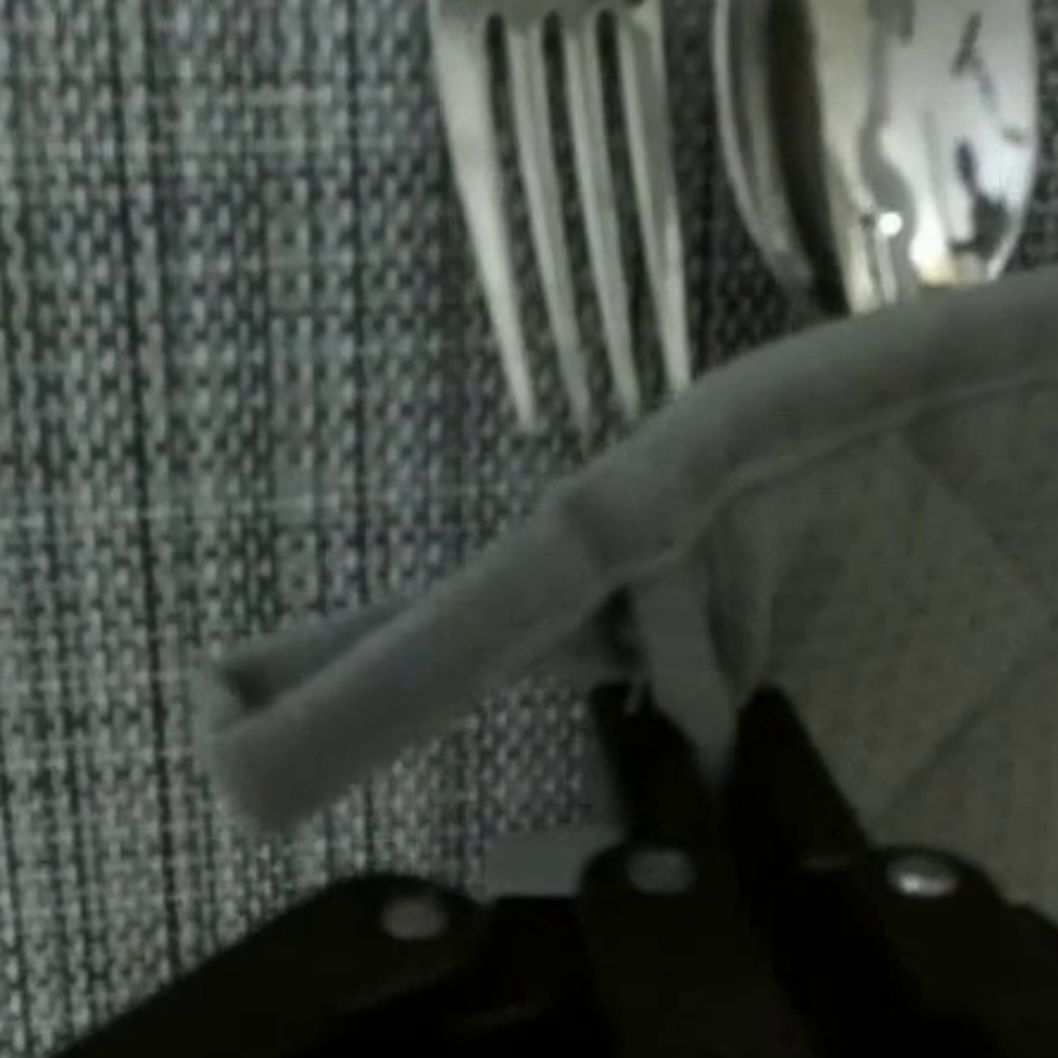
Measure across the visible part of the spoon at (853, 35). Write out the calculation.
Real size ≈ 3.0 cm
Edges: (716, 35), (1035, 35)
Size in the image = 1035 − 716 = 319 px
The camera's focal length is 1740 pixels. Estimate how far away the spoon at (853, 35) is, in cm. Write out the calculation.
Distance from the camera = focal length × real size ÷ size in the image = 1740 × 3.0 ÷ 319 = 16.4 cm
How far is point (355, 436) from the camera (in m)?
0.17
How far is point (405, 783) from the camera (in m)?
0.18
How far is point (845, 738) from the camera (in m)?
0.19
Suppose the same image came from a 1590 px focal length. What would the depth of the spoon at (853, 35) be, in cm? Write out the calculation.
Distance from the camera = focal length × real size ÷ size in the image = 1590 × 3.0 ÷ 319 = 15.0 cm
